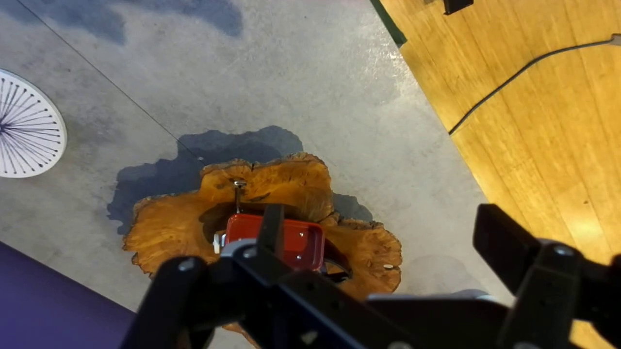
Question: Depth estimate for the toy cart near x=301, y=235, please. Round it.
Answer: 38 centimeters.

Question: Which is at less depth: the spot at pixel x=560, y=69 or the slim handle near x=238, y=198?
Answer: The slim handle near x=238, y=198.

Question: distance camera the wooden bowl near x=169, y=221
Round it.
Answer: 36 centimeters.

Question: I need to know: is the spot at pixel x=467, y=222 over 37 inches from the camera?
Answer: No.

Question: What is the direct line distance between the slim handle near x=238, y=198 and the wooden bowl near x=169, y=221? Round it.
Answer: 7 centimeters.

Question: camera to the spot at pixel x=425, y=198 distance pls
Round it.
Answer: 43 centimeters.

